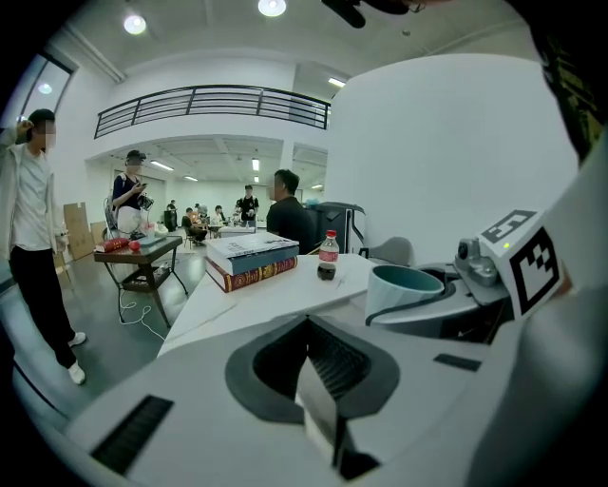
**Calculate the distance from the surface at (241, 123) to the cup at (404, 290). Give it in metres. Just the number.**
3.43

**How far is the cup at (404, 290) from where the picture was taken (metres)? Just the number.**
0.10

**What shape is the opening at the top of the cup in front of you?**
The opening of the cup is round.

**Depth check: is the surface at (324, 230) in front of the surface at (250, 136) from the camera's point of view? Answer yes or no.**
Yes

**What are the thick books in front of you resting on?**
The thick books are stacked on a white table.

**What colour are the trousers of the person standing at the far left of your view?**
The trousers of the person at the far left are black.

